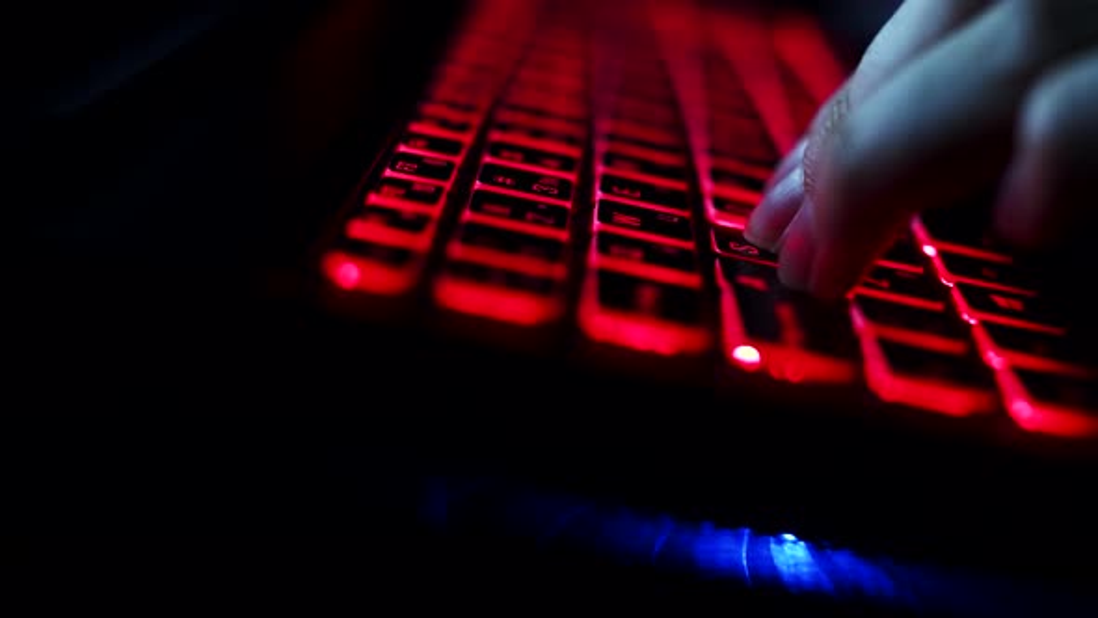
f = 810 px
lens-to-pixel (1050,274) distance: 0.12 m
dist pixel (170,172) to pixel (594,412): 0.05 m
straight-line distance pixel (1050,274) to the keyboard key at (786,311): 0.05 m
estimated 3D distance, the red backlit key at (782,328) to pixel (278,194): 0.06 m
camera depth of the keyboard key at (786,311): 0.09 m
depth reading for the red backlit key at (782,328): 0.09 m
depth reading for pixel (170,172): 0.09 m
